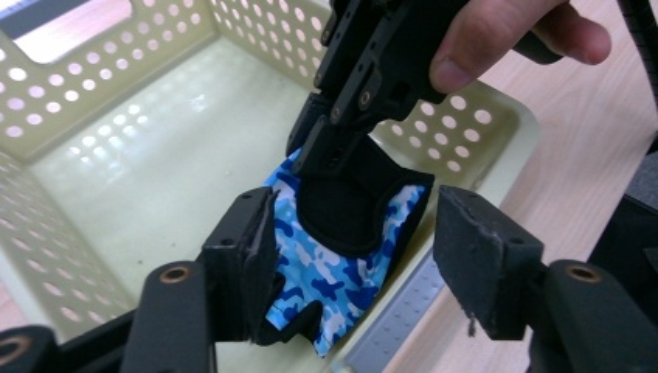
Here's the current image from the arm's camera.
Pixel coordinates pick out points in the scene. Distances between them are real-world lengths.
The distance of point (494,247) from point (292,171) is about 12.7 centimetres.
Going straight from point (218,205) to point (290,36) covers 13.2 centimetres.
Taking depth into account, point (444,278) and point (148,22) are 29.4 centimetres apart.
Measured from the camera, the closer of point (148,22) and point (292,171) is point (292,171).
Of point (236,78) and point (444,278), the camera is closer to point (444,278).
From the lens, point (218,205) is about 23.0 centimetres away.
